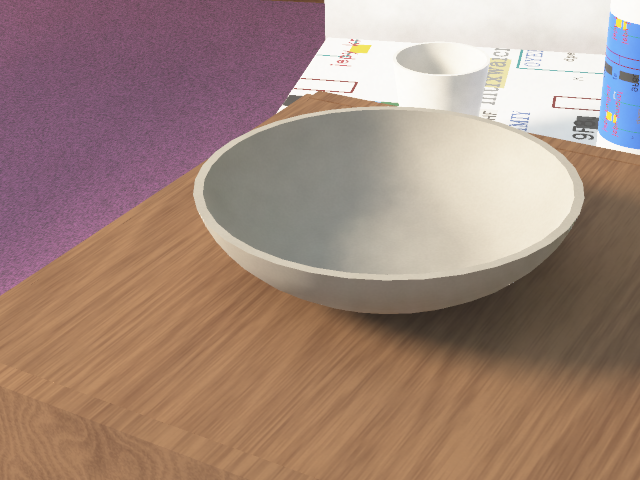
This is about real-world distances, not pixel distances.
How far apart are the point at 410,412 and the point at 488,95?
3.176ft

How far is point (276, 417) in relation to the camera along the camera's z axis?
0.33 meters

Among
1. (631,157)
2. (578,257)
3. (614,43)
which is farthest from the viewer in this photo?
(614,43)

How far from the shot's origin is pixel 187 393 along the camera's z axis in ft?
1.10

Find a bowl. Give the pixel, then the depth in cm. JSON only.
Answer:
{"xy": [388, 206], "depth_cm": 42.2}

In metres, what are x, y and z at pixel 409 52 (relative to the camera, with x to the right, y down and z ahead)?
(0.083, -0.173, 1.124)

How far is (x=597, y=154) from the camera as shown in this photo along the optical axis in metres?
0.46

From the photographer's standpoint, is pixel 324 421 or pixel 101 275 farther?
pixel 101 275

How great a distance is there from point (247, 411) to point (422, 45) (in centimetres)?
84.1

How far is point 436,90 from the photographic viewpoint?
1.07 meters

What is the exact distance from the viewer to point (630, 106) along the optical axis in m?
1.03

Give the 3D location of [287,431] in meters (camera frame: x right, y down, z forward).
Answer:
(-0.009, 0.050, 0.319)

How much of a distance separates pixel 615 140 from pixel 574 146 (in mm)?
606

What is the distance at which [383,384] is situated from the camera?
0.34 m

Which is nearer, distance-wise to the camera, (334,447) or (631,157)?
(334,447)

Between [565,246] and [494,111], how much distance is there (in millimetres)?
837

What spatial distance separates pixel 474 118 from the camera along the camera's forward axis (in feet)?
1.39

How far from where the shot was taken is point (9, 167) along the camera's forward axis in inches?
118.37
